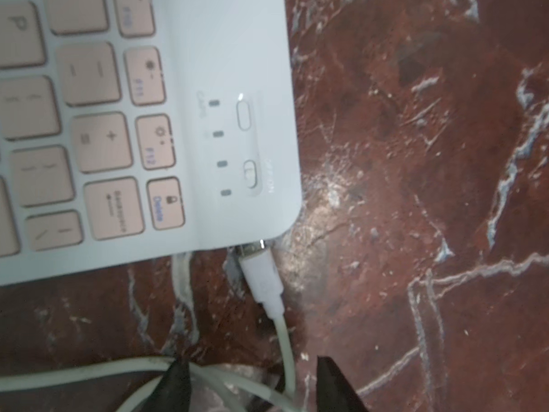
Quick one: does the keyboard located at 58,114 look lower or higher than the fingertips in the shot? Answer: higher
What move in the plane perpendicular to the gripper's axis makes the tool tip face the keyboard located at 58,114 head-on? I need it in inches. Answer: 2.1 to the left / 2.7 up
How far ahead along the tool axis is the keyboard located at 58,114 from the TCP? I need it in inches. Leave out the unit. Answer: 0.8
